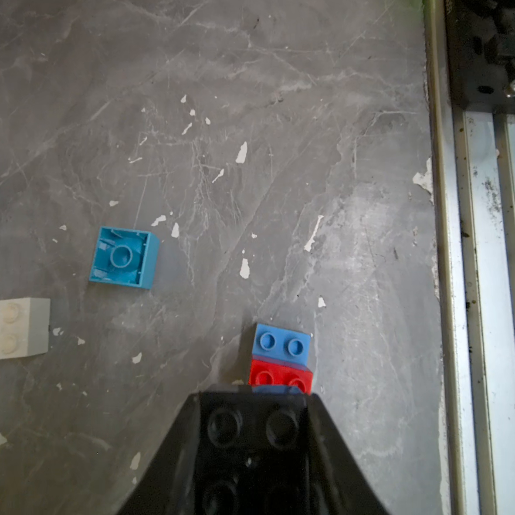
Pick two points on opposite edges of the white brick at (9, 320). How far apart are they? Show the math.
Actual span: about 3.1 cm
Edges: (8, 300), (13, 357)
Apparent span = sqrt((13 - 8)^2 + (357 - 300)^2) = 57 px
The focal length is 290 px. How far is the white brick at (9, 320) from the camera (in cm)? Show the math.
Depth = focal length * actual span / apparent span = 290 * 3.1 / 57 = 15.8 cm
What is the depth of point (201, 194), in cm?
20.5
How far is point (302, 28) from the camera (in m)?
0.234
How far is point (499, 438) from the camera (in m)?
0.172
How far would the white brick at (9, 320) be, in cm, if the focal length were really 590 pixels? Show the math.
Depth = focal length * actual span / apparent span = 590 * 3.1 / 57 = 32.1 cm
